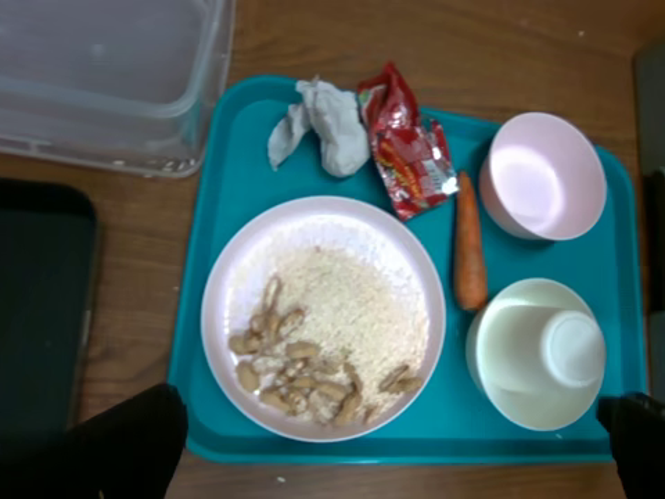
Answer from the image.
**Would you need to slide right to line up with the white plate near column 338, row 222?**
Nope

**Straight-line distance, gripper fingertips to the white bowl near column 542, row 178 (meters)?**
0.389 m

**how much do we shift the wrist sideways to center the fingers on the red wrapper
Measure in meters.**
Right 0.008 m

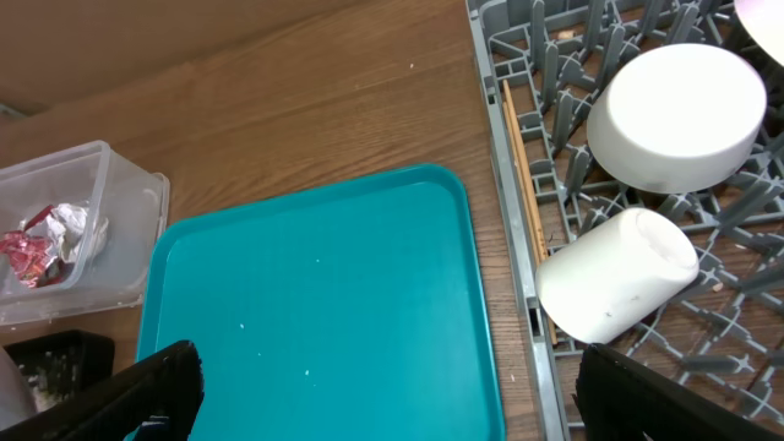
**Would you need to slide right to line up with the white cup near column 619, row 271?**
Yep

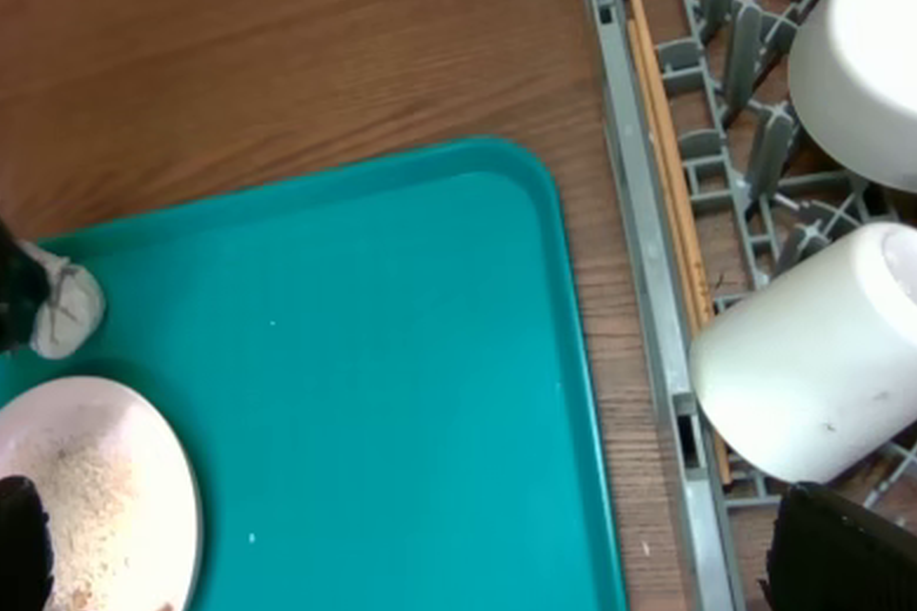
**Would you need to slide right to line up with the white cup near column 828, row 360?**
Yep

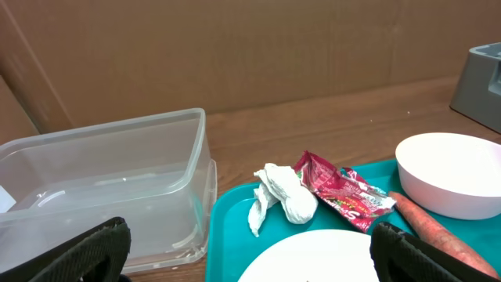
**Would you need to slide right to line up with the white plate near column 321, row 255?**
Yep

